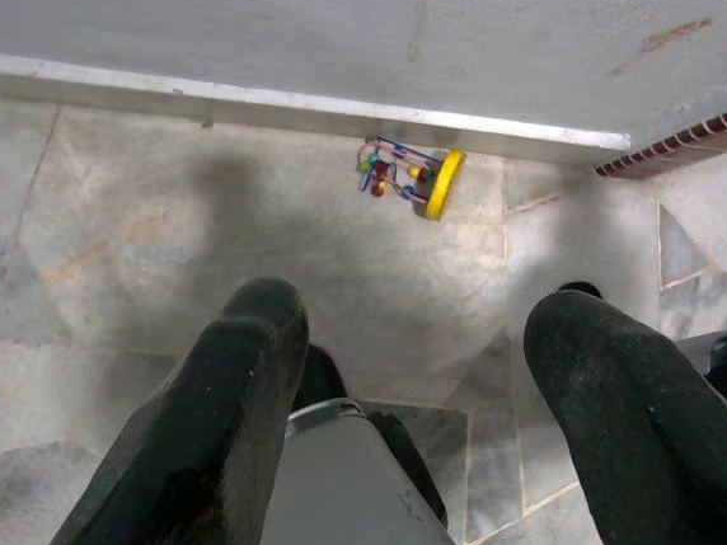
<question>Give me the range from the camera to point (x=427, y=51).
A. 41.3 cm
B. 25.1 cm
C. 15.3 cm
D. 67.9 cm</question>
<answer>A</answer>
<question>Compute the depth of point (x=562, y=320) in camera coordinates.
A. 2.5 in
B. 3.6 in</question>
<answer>B</answer>
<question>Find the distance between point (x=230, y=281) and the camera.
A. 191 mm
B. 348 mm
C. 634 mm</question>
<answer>C</answer>
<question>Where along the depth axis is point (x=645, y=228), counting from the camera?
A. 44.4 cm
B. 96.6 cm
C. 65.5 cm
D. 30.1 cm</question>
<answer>C</answer>
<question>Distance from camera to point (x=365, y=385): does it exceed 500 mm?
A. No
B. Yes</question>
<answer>B</answer>
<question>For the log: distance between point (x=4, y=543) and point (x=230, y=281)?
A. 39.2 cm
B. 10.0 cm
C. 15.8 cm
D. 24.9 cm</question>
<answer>A</answer>
